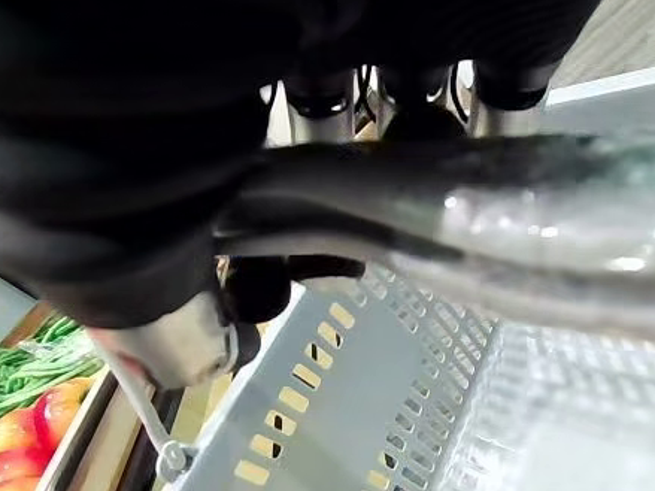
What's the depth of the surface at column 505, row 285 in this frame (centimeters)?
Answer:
The camera is 6.4 centimeters from the surface at column 505, row 285.
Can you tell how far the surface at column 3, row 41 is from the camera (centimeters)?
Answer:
4.4 centimeters or so.
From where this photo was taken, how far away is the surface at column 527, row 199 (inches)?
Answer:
About 2.4 inches.
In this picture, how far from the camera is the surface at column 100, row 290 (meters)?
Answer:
0.067 meters.
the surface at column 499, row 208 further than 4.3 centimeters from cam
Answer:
yep
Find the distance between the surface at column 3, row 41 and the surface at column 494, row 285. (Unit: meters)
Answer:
They're about 0.063 meters apart.
